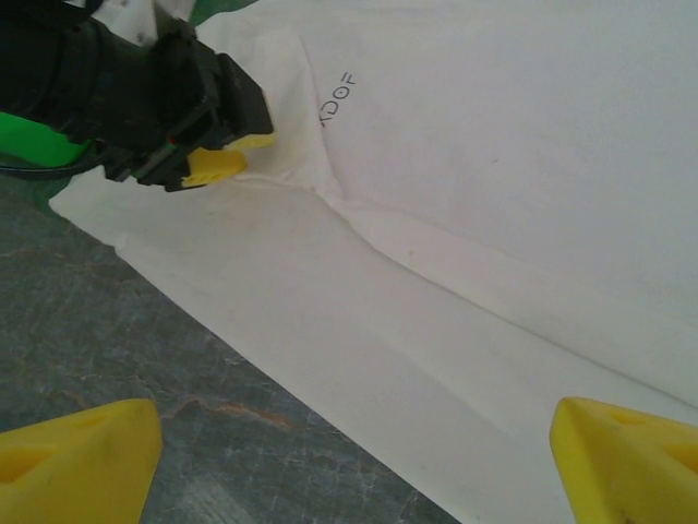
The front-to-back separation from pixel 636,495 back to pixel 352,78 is 11.6 inches.
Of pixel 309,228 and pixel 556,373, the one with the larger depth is pixel 309,228.
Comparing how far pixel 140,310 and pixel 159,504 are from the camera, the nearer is pixel 159,504.
